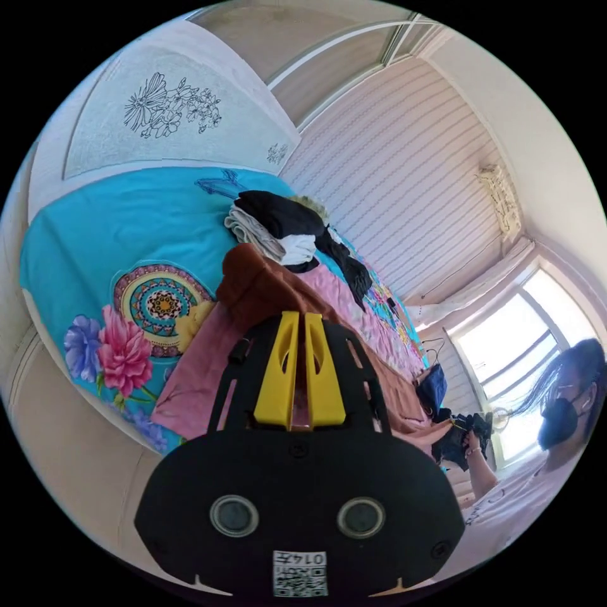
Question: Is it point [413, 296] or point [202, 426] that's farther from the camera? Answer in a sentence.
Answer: Point [413, 296] is more distant.

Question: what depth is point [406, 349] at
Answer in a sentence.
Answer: It's roughly 1219 millimetres from the lens.

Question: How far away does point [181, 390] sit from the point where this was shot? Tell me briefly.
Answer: Depth: 208 millimetres.

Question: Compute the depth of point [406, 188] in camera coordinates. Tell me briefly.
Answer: Roughly 1498 millimetres.

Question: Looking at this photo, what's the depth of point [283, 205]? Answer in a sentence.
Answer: The camera is 568 millimetres from point [283, 205].

